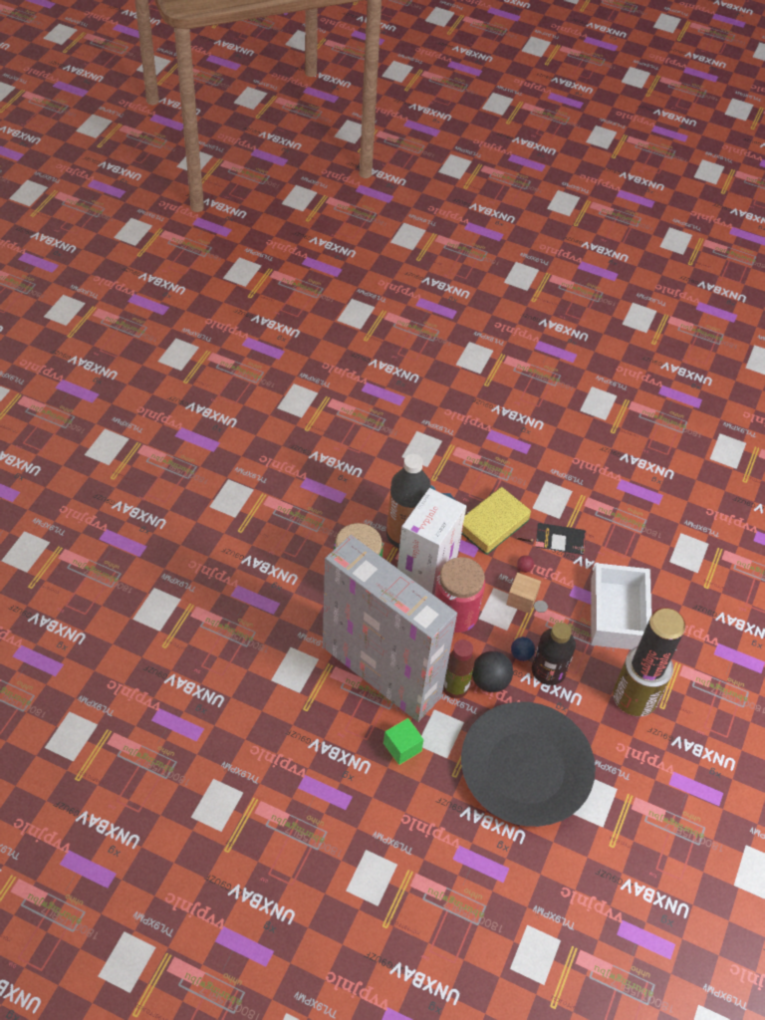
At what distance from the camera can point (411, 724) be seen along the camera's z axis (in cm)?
194.5

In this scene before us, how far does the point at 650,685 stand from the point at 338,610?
1.619 feet

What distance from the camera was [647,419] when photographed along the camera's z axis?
2393 millimetres

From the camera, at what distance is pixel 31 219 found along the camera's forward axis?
263.1 cm

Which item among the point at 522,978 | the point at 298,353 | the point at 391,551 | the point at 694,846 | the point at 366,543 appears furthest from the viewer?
the point at 298,353

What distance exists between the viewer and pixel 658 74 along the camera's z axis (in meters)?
3.043

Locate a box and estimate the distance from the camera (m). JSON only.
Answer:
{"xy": [385, 627], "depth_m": 1.860}

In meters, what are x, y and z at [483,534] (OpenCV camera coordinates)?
(0.175, 0.042, 2.179)

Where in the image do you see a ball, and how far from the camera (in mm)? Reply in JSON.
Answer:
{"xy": [492, 671], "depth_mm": 1985}

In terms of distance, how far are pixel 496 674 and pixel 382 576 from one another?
0.283 m

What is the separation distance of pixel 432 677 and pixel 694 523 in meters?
0.635

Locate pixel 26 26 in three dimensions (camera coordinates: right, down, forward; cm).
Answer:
(-85.4, -116.0, 302.6)

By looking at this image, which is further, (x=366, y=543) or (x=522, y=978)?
(x=366, y=543)

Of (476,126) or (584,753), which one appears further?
(476,126)

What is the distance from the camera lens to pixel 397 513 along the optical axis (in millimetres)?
2114

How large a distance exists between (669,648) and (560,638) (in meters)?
0.177

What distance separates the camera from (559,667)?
1.999 meters

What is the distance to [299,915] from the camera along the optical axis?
5.926 ft

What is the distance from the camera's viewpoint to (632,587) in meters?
2.164
